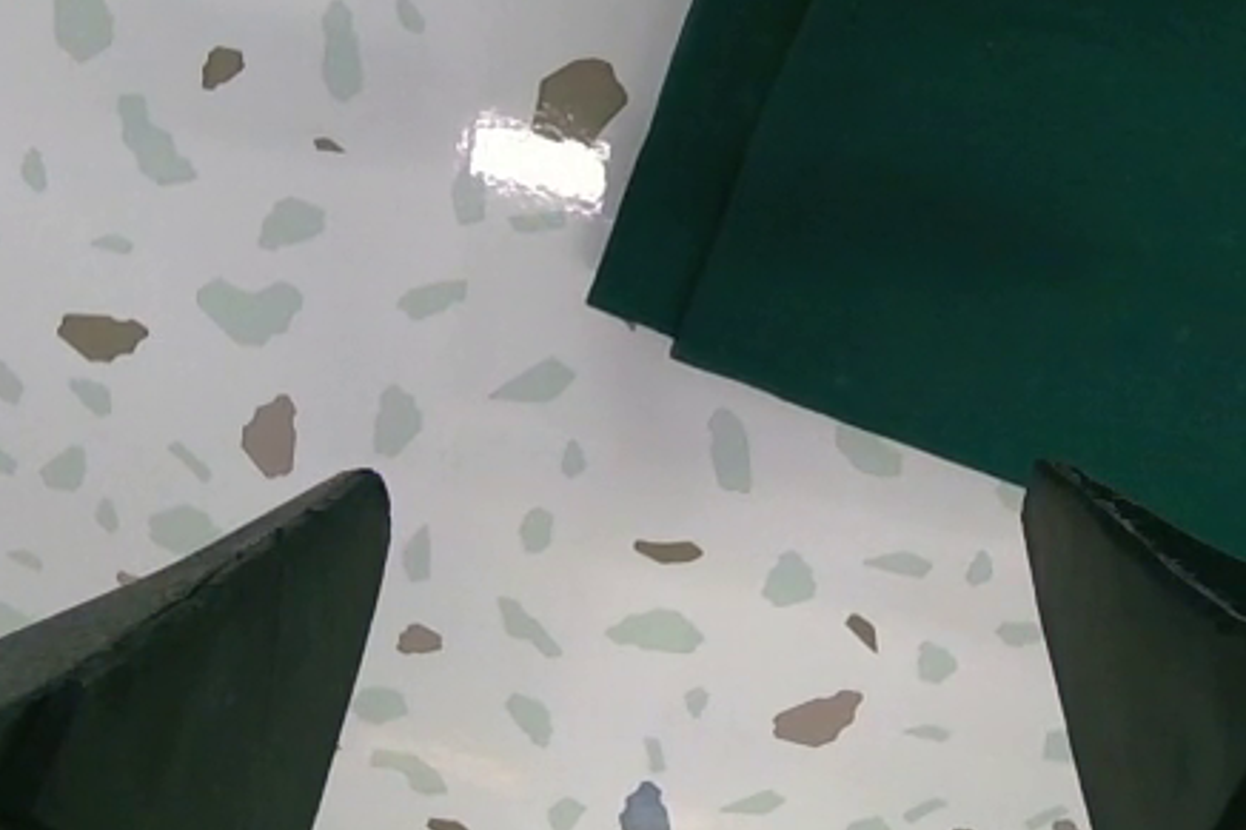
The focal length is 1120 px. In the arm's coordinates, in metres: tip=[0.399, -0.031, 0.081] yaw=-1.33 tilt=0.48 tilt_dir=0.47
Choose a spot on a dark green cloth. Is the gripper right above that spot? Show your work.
Dark green cloth: at (1190, 138)
Where the gripper would land: (760, 303)
Offset right in the picture ≈ 0.073 m
Offset up in the picture ≈ 0.034 m
Picture right, in the arm's axes = (cos(yaw), sin(yaw)) = (cos(-1.33), sin(-1.33)) = (0.238, -0.971)
Picture up, in the arm's axes = (-sin(yaw), cos(yaw)) = (0.971, 0.238)
Move = offset right × picture right + offset up × picture up = 0.073 × (0.238, -0.971) + 0.034 × (0.971, 0.238) = (0.050, -0.063) m
Goal = tip + move = (0.399, -0.031) + (0.050, -0.063) = (0.449, -0.094) m
Length of the move = √(0.050² + (-0.063)²) = 0.080 m
Lined up (within 0.02 m)? 0.080 ≥ 0.02, so no
